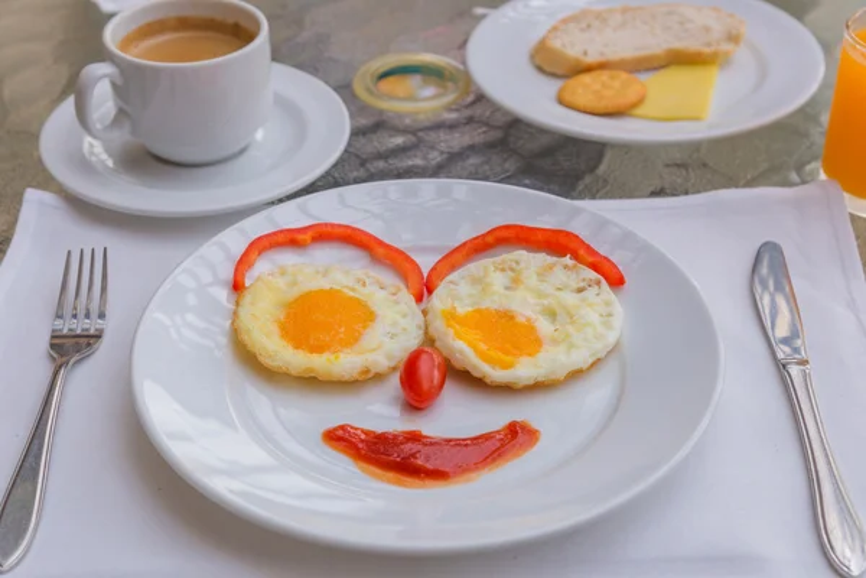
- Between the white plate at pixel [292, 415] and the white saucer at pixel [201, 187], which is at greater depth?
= white saucer
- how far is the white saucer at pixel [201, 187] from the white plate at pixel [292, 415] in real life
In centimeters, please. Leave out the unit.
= 18.7
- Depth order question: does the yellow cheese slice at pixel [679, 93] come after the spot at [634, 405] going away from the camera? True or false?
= true
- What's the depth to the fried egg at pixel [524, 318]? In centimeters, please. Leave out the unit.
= 62.5
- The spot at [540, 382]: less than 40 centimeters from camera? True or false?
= false
